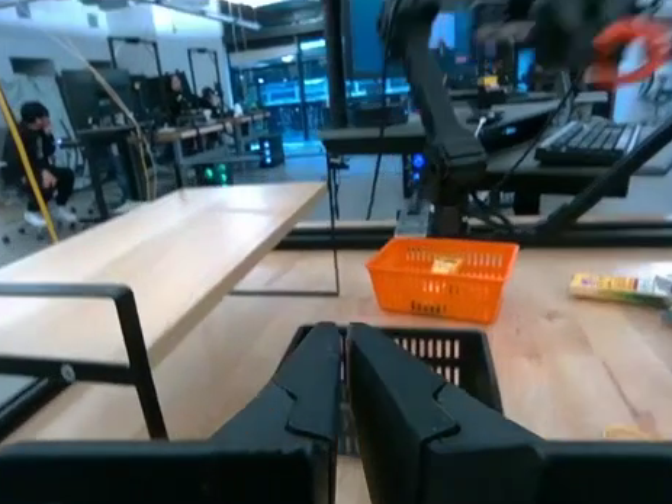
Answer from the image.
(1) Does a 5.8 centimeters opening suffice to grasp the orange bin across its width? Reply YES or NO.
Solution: NO
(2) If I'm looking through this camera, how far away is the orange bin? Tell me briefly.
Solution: The estimated depth of the orange bin from the camera is 50.7 centimeters.
